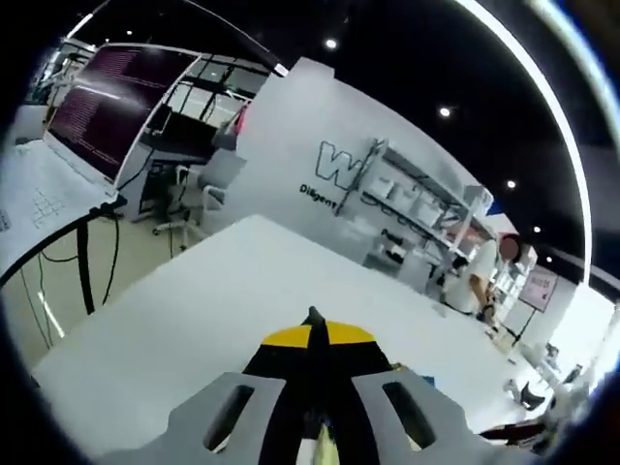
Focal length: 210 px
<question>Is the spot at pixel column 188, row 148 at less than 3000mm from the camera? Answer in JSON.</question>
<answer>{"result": true}</answer>
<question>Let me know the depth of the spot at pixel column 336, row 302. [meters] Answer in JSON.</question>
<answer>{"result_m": 0.564}</answer>
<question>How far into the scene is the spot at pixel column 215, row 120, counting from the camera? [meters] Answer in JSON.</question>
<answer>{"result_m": 2.773}</answer>
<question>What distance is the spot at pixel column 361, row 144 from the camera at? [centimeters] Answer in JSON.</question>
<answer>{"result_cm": 260.1}</answer>
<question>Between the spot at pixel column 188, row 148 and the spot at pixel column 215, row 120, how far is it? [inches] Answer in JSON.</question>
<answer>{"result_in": 42.1}</answer>
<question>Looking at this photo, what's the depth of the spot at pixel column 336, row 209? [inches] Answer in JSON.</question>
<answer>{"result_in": 108.6}</answer>
